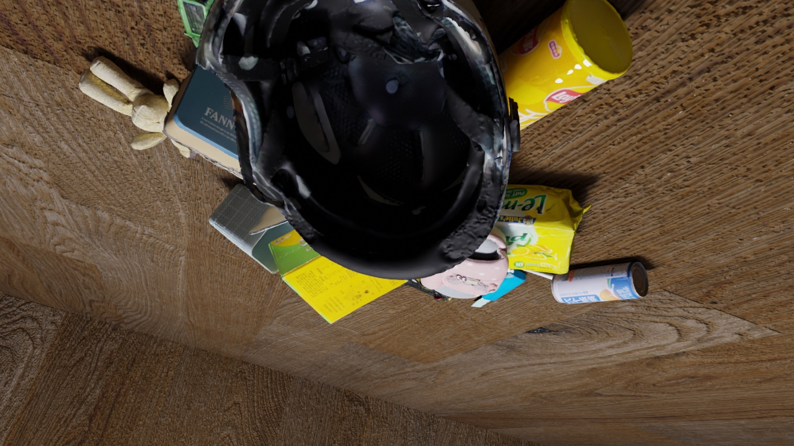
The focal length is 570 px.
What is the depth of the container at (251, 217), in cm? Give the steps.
Endpoints: (210, 216), (279, 270)
True size ≈ 13.7 cm
Apparent size = √((279 - 210)² + (270 - 216)²) = 88 px
Depth = focal length × true size / apparent size = 570 × 13.7 / 88 = 88.7 cm
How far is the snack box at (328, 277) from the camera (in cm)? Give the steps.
Endpoints: (269, 244), (383, 295)
True size ≈ 19.8 cm
Apparent size = √((383 - 269)² + (295 - 244)²) = 125 px
Depth = focal length × true size / apparent size = 570 × 19.8 / 125 = 90.3 cm
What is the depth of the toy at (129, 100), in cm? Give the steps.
Endpoints: (93, 60), (194, 156)
True size ≈ 17.0 cm
Apparent size = √((194 - 93)² + (156 - 60)²) = 139 px
Depth = focal length × true size / apparent size = 570 × 17.0 / 139 = 69.7 cm
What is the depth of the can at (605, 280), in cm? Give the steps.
Endpoints: (551, 287), (648, 279)
True size ≈ 14.9 cm
Apparent size = √((648 - 551)² + (287 - 279)²) = 97 px
Depth = focal length × true size / apparent size = 570 × 14.9 / 97 = 87.6 cm
